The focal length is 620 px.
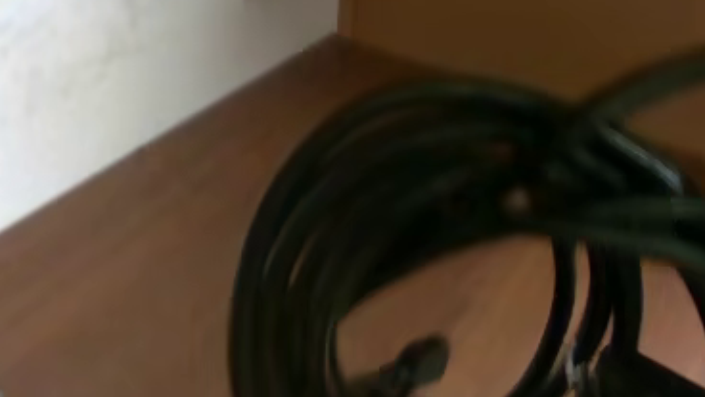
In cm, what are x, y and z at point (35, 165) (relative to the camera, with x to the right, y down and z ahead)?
(-32.8, -3.3, 61.7)

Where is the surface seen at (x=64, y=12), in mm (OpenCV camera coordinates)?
(-281, -181, 573)

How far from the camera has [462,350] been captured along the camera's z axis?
0.559 meters

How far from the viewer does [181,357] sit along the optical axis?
52.4cm

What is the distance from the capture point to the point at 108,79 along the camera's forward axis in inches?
25.78

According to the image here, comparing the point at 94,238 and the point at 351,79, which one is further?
the point at 351,79

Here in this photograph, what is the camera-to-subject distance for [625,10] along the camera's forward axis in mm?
794

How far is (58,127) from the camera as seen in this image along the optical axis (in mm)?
624

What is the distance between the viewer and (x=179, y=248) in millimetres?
619

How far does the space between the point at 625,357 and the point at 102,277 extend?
56.3 centimetres

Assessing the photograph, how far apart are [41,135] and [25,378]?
24.6 centimetres

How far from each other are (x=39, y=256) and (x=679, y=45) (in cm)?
77.3

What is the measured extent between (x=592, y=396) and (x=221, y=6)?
0.747m

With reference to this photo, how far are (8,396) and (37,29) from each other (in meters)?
0.325

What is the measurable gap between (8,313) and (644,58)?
2.569 feet

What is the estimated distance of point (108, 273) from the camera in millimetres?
586

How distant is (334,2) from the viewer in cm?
99.5

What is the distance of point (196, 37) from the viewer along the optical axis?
749 millimetres

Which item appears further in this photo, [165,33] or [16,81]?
[165,33]

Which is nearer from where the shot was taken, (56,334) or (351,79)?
(56,334)

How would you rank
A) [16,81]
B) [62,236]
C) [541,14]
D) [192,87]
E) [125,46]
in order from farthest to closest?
1. [541,14]
2. [192,87]
3. [125,46]
4. [62,236]
5. [16,81]

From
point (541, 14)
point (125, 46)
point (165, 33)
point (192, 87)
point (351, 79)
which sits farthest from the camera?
point (351, 79)

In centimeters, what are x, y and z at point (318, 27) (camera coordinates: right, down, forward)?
(-5.6, -27.5, 98.5)
